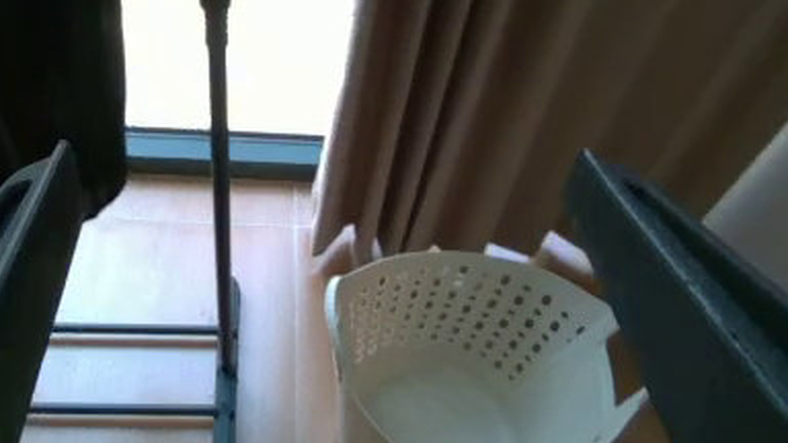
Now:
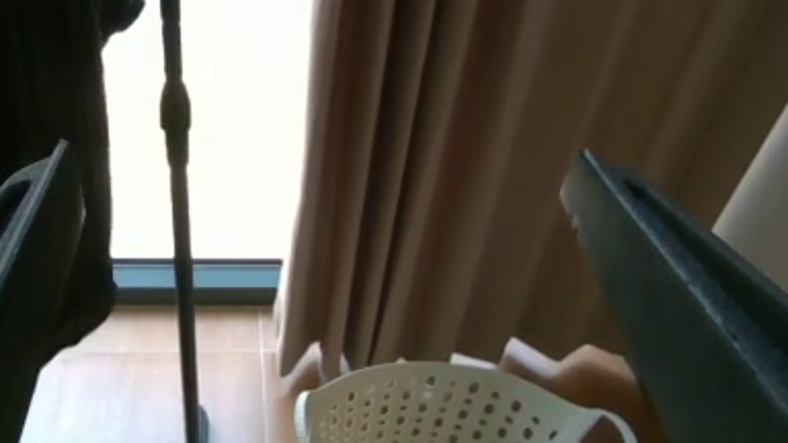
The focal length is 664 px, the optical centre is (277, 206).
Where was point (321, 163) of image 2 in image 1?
[368, 41]
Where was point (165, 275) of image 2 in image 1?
[202, 149]
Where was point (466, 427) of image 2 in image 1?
[494, 315]
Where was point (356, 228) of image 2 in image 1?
[399, 112]
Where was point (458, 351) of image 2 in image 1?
[494, 242]
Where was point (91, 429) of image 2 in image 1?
[128, 294]
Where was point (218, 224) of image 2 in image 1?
[258, 97]
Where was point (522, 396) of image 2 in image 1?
[553, 291]
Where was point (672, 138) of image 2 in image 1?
[755, 31]
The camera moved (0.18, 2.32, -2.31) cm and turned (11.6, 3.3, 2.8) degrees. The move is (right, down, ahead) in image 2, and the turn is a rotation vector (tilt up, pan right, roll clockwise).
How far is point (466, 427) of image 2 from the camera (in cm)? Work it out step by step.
In image 1: (494, 315)
Lens distortion: small
With the camera's turn undone = (494, 315) rotated by (-11.6, -3.3, -2.8) degrees = (471, 446)
Disparity in y = 446 - 427 = 19 px
Pixels from centre = 446 - 206 = 240 px
Depth = (focal length * move down - pixels from centre * move ahead) / disparity = (664 * 2.32 - 240 * (-2.31)) / 19 = (1540.48 - (-554.4)) / 19 = 2094.88 / 19 = 110.3 cm
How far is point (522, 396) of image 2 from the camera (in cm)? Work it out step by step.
In image 1: (553, 291)
Lens distortion: small
With the camera's turn undone = (553, 291) rotated by (-11.6, -3.3, -2.8) degrees = (528, 416)
Disparity in y = 416 - 396 = 20 px
Pixels from centre = 416 - 206 = 210 px
Depth = (focal length * move down - pixels from centre * move ahead) / disparity = (664 * 2.32 - 210 * (-2.31)) / 20 = (1540.48 - (-485.1)) / 20 = 2025.58 / 20 = 101.3 cm
